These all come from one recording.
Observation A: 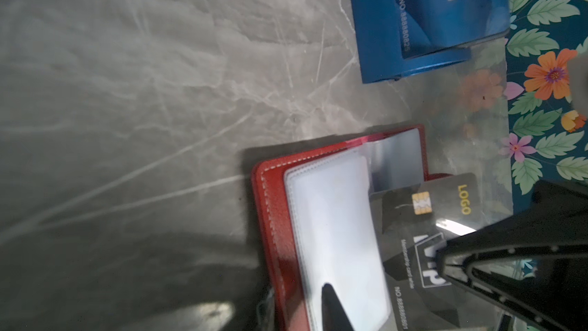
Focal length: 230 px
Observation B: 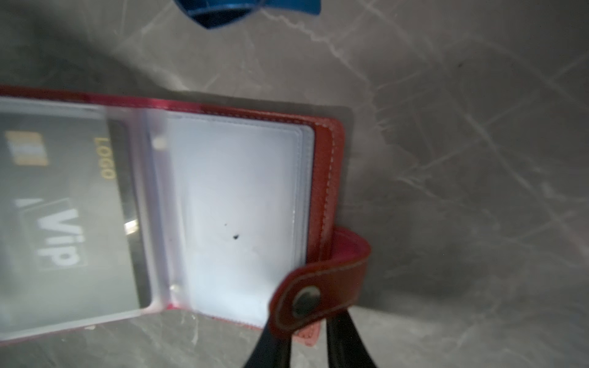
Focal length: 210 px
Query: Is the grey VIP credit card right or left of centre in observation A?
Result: right
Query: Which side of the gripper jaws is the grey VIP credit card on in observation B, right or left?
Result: left
